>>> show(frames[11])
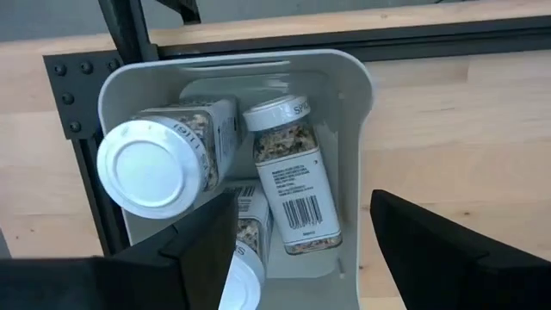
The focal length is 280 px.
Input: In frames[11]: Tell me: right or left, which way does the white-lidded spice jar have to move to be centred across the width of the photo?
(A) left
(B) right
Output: B
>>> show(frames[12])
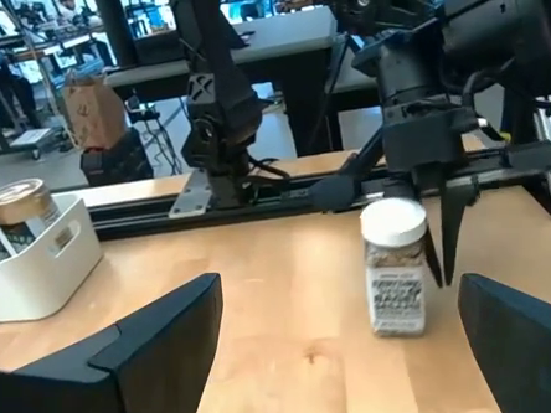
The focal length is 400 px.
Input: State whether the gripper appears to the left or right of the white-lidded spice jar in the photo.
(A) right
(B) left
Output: B
